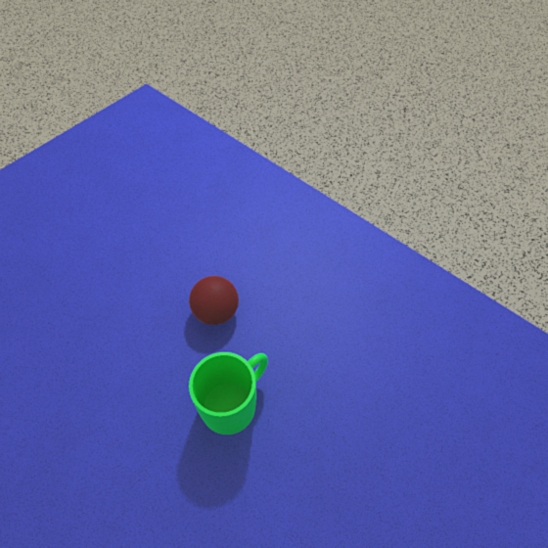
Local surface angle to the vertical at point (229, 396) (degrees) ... 90
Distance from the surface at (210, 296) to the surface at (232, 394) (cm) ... 13
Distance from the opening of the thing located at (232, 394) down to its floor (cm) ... 8
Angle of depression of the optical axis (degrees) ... 57
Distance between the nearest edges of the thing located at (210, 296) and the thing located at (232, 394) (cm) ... 7
